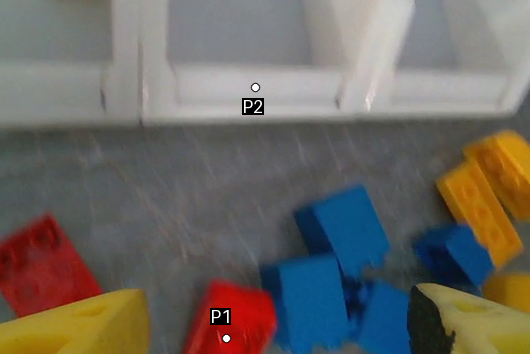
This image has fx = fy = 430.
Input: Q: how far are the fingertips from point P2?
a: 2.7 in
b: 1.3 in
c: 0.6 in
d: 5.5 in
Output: d
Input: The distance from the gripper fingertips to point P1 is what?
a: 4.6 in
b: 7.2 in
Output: a
